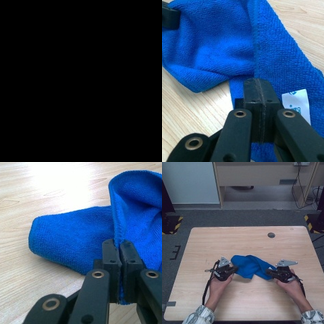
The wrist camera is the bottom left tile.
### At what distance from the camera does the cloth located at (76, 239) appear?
It's 15.9 centimeters away.

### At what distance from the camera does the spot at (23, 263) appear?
It's 16.4 centimeters away.

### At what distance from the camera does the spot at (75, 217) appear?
It's 19.1 centimeters away.

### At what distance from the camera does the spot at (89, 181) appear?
It's 28.0 centimeters away.

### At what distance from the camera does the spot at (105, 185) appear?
It's 27.4 centimeters away.

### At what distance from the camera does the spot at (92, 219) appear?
It's 19.0 centimeters away.

